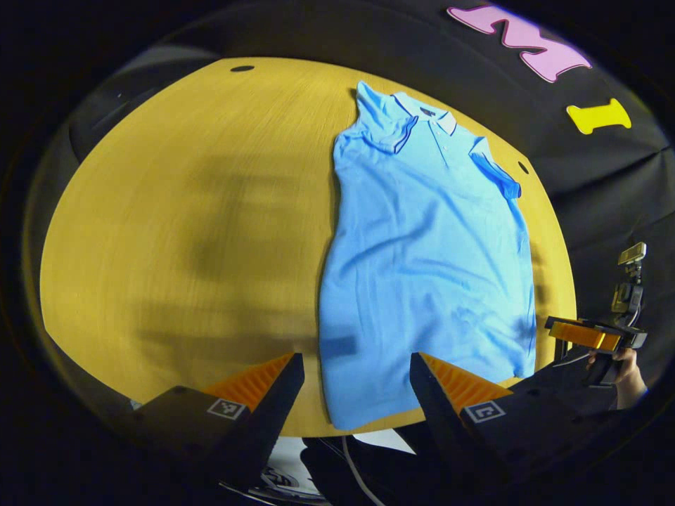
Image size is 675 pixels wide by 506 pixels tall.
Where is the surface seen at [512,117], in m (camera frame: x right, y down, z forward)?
(0.504, -0.474, 0.394)

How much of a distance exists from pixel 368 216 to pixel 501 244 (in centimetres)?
22.9

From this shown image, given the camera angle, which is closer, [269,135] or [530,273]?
[269,135]

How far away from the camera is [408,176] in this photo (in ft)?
0.884

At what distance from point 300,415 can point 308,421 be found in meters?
0.010

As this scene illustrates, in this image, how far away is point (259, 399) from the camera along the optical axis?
79 millimetres

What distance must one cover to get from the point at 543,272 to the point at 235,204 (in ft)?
1.818

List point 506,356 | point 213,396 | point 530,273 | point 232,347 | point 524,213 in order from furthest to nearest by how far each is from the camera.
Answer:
point 524,213 → point 530,273 → point 506,356 → point 232,347 → point 213,396

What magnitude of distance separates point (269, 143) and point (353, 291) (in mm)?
216

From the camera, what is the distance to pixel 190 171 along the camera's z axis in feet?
0.628

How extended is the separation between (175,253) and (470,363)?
331 millimetres

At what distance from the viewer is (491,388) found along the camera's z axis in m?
0.070

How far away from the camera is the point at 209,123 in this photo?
21.8 cm

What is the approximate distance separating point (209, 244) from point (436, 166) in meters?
0.324

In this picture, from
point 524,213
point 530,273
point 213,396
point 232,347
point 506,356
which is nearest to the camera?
point 213,396

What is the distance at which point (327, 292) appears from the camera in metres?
0.188

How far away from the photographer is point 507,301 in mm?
245

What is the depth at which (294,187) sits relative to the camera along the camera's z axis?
0.728 ft

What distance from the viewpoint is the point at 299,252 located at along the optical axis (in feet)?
0.654

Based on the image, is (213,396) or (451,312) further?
(451,312)

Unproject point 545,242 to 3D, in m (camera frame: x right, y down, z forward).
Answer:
(0.507, -0.036, 0.374)

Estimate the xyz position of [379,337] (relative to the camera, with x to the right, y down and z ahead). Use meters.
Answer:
(0.036, 0.086, 0.184)

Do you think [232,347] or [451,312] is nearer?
[232,347]
